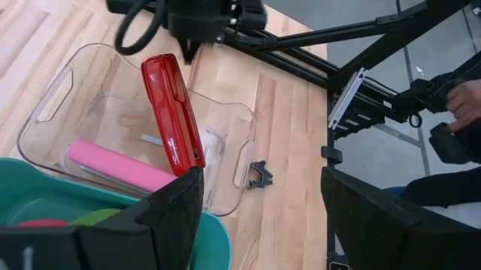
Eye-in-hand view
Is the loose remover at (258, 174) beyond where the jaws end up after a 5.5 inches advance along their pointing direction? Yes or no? Yes.
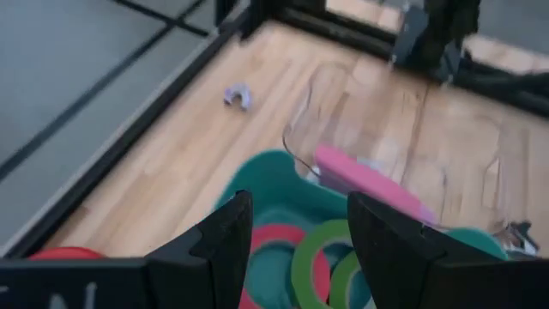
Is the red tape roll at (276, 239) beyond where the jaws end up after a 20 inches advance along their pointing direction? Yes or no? No.
